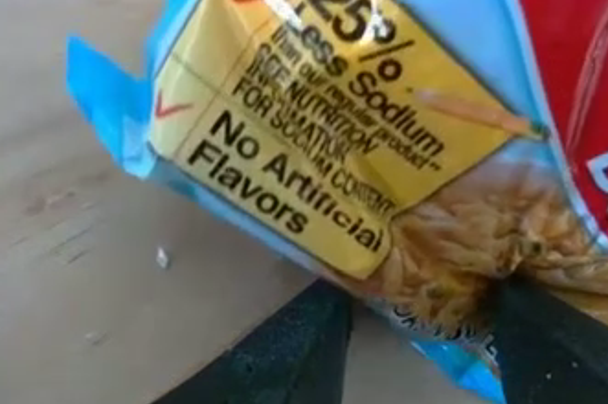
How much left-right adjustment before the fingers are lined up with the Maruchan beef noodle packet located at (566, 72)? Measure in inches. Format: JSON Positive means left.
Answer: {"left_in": -0.6}
